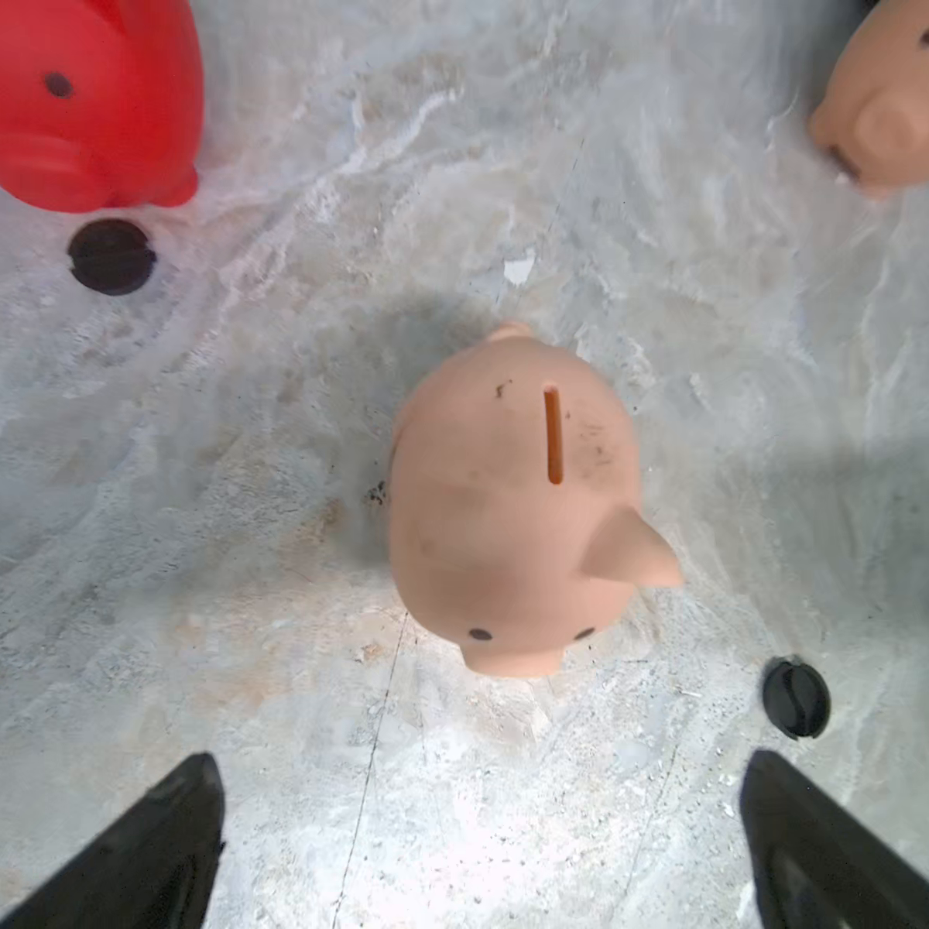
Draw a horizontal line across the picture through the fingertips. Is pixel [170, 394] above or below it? above
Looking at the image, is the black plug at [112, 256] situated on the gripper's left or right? left
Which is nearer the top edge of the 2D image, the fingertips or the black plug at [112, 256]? the black plug at [112, 256]
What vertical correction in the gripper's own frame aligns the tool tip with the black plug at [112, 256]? 0.063 m up
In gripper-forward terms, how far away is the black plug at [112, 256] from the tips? around 0.205 m
